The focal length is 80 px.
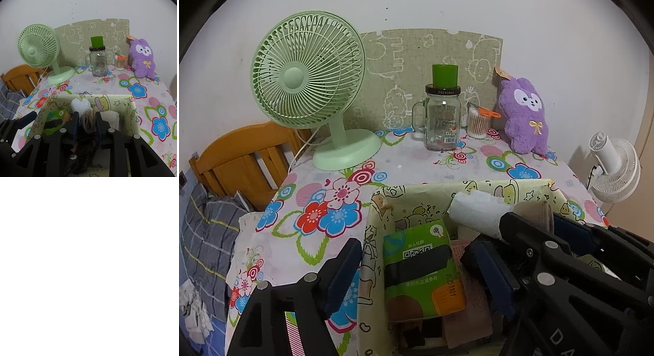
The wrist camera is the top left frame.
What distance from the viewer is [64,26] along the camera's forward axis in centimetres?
37.0

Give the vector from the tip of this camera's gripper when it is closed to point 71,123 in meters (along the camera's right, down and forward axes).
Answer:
(-0.017, -0.005, -0.042)

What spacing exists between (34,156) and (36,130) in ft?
0.395

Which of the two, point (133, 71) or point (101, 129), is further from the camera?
point (133, 71)

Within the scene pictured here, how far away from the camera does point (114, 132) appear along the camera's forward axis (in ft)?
0.226

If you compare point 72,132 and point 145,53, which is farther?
point 145,53

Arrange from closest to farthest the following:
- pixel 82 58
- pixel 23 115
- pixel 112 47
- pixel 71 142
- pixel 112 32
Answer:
pixel 71 142
pixel 23 115
pixel 112 32
pixel 112 47
pixel 82 58

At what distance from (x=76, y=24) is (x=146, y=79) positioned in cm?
46.1

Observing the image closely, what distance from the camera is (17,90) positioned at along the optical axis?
0.799 metres

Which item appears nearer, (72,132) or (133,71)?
(72,132)

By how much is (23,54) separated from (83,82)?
0.326 meters

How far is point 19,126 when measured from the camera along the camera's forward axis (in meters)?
0.097

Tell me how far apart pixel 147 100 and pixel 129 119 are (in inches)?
6.88

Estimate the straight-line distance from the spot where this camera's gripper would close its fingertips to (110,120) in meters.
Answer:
0.047

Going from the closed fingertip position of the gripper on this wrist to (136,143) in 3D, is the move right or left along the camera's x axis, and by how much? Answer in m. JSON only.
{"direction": "right", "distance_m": 0.044}

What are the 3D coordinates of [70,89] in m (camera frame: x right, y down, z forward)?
(-0.078, 0.004, 0.358)

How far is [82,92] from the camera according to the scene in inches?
12.90

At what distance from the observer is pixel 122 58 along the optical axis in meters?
0.353

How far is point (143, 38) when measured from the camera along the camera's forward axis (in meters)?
0.339

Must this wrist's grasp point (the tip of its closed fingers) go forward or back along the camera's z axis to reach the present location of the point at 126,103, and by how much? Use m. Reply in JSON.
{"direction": "forward", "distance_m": 0.036}

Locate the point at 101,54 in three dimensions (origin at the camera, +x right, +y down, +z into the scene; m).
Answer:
(0.055, -0.143, 0.332)

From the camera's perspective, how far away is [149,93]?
0.267m

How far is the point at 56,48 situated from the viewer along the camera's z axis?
286mm

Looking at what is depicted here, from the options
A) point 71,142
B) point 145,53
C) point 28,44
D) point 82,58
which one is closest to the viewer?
point 71,142

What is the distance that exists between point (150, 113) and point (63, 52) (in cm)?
54.8

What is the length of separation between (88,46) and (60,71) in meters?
0.216

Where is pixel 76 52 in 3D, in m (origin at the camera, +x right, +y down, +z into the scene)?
(-0.070, -0.223, 0.476)
